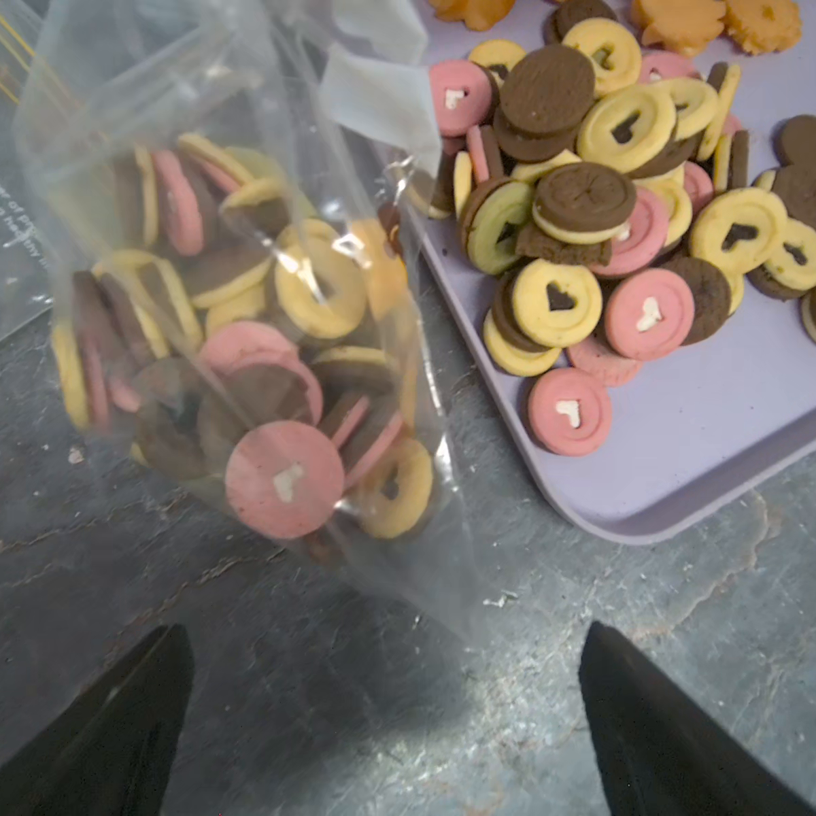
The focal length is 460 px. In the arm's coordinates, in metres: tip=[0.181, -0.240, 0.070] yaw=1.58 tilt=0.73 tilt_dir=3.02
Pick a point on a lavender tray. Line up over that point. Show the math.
Lavender tray: at (780, 437)
Going straight down, the gripper lands at: (361, 603)
Offset right in the image ≈ 0.158 m
Offset up in the image ≈ 0.053 m
Image right, in the arm's axes = (cos(yaw), sin(yaw)) = (cos(1.58), sin(1.58)) = (-0.009, 1.000)
Image up, in the arm's axes = (-sin(yaw), cos(yaw)) = (-1.000, -0.009)
Move = offset right × image right + offset up × image up = 0.158 × (-0.009, 1.000) + 0.053 × (-1.000, -0.009) = (-0.054, 0.158) m
New position = tip + move = (0.181, -0.240) + (-0.054, 0.158) = (0.127, -0.082) m
Length of the move = √((-0.054)² + 0.158²) = 0.167 m
Lined up already (within 0.02 m)? 0.167 ≥ 0.02, so no
